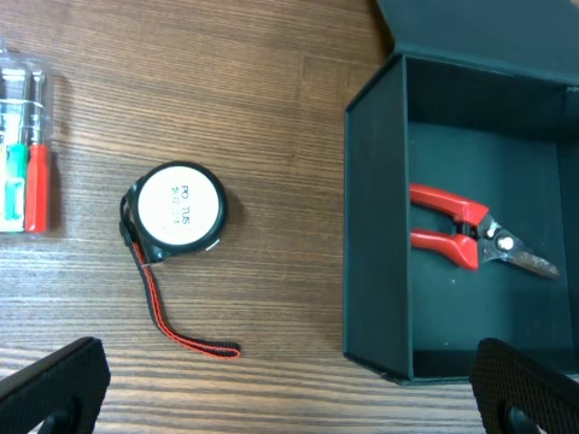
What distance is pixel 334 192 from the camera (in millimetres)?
283

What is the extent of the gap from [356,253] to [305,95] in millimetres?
122

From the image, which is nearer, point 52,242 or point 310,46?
point 52,242

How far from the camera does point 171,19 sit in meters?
0.28

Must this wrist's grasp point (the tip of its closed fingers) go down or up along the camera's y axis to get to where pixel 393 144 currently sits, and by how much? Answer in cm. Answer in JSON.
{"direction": "up", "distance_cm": 7.6}

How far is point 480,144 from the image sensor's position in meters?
0.32

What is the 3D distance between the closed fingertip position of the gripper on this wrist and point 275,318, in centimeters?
16.7

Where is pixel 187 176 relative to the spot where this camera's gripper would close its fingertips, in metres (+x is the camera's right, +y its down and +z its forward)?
(-0.057, -0.057, 0.127)

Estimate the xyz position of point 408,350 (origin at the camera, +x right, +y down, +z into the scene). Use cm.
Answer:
(5.9, 6.7, 19.4)

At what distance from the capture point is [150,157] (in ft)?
0.84

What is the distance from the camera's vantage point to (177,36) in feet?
0.90

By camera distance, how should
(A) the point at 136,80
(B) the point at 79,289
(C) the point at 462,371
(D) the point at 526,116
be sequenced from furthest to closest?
1. (D) the point at 526,116
2. (A) the point at 136,80
3. (B) the point at 79,289
4. (C) the point at 462,371

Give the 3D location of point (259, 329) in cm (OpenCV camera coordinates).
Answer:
(-1.9, 7.4, 25.5)

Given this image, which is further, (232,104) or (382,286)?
(232,104)

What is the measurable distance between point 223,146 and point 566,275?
0.29 meters

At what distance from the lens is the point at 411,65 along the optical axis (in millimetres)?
229

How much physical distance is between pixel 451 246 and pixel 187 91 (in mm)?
215

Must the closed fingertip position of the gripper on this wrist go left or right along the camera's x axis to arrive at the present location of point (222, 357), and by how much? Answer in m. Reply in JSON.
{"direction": "left", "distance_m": 0.042}

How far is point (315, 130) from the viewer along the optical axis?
0.942 ft

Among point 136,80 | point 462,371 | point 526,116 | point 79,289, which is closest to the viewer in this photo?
point 462,371

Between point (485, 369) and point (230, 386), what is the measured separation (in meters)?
0.19

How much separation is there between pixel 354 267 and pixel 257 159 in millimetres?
99

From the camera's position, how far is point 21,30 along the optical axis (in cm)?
25.0

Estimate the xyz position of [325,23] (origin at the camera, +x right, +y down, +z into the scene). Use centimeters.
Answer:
(2.8, -15.1, 30.4)

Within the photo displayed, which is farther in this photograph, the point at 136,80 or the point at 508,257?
the point at 508,257

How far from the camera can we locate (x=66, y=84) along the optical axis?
251mm

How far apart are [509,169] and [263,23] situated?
229 mm
